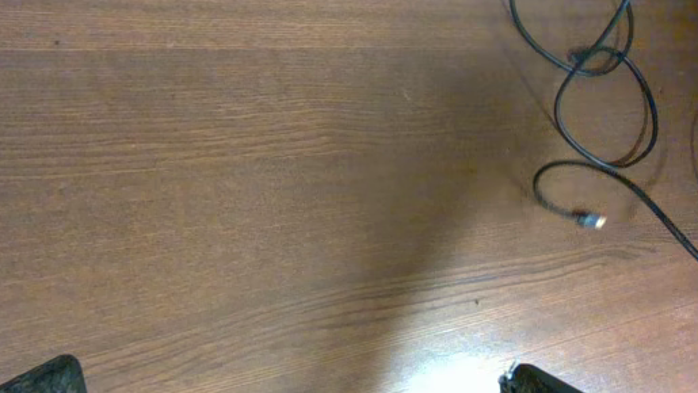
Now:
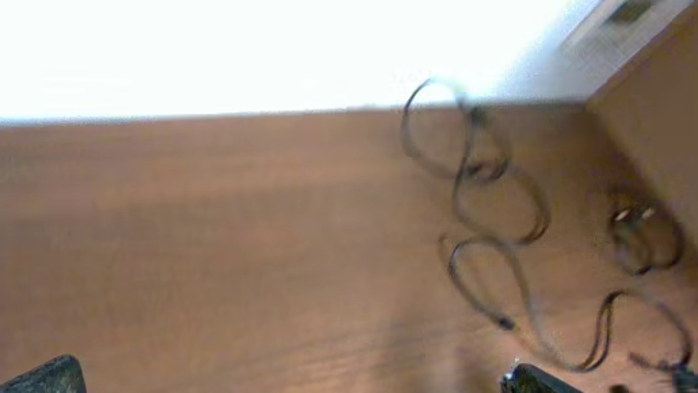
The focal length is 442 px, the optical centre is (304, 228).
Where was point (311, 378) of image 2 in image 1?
[347, 321]
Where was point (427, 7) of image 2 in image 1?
out of view
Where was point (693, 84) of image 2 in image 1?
out of view
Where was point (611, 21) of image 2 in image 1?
out of view
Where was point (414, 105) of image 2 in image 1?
out of view
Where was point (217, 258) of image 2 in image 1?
[239, 146]
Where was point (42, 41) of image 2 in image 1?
out of view
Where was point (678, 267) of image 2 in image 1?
out of view
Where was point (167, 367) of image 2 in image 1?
[165, 298]
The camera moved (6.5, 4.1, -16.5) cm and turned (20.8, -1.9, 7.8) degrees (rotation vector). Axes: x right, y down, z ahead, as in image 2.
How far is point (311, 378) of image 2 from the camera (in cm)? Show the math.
In image 1: (347, 321)
Lens distortion: small
Without the rotation = (347, 321) rotated by (-20.8, 1.9, -7.8) degrees = (397, 502)
Disparity in y = 502 − 378 = 124 px
Pixels from centre = 502 − 228 = 274 px
Depth = (focal length × move down − pixels from centre × move ahead) / disparity = (442 × 4.1 − 274 × (-16.5)) / 124 = (1812.2 − (-4521)) / 124 = 6333.2 / 124 = 51.1 cm
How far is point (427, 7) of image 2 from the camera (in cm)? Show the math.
In image 1: out of view, so can't triangulate
Depth ≈ 62.0 cm
